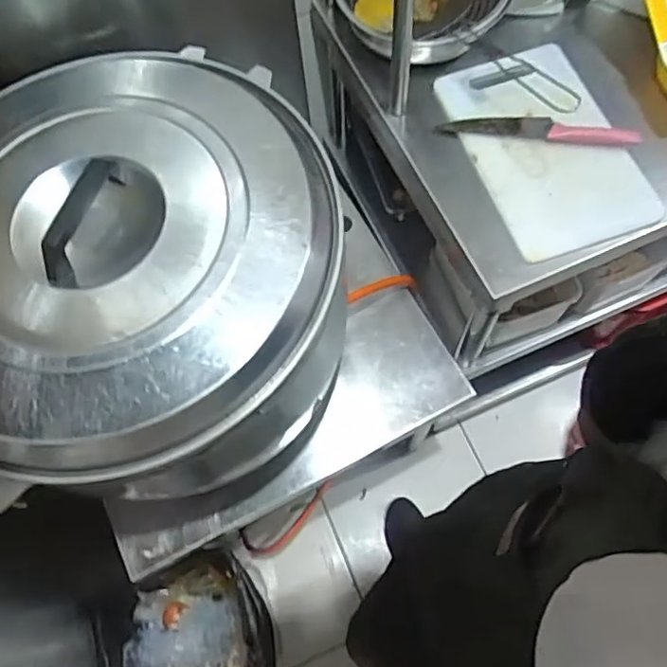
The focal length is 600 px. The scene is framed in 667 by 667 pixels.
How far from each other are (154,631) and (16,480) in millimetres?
732

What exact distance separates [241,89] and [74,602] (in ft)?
2.92

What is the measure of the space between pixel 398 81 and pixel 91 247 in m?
0.50

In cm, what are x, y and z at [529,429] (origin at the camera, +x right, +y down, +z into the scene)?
(51.3, 25.2, 157.9)

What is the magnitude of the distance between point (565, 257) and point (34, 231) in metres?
0.62

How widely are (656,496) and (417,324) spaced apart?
78.4 cm

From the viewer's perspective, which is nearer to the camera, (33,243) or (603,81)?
(33,243)

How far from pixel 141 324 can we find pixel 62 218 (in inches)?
5.26

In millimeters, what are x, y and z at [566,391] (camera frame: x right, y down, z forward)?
(606, 152, 1571)

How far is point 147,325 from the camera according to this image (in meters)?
0.57

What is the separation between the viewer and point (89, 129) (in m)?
0.69

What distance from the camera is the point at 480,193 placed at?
2.725 feet

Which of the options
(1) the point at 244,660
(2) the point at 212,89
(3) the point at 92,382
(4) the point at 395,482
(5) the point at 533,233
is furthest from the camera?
(4) the point at 395,482

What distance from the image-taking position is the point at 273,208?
62.1 cm

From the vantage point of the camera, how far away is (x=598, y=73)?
86.4cm

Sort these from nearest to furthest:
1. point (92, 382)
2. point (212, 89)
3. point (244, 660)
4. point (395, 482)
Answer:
point (92, 382)
point (212, 89)
point (244, 660)
point (395, 482)

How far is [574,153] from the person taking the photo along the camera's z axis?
828mm

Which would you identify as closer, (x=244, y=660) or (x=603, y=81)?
(x=603, y=81)

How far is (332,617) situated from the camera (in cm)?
145.5

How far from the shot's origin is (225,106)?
2.235ft

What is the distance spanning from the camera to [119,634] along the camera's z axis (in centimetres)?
109.5

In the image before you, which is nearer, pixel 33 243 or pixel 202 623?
pixel 33 243

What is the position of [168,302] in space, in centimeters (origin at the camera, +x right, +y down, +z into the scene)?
(-15.9, -3.0, 57.9)
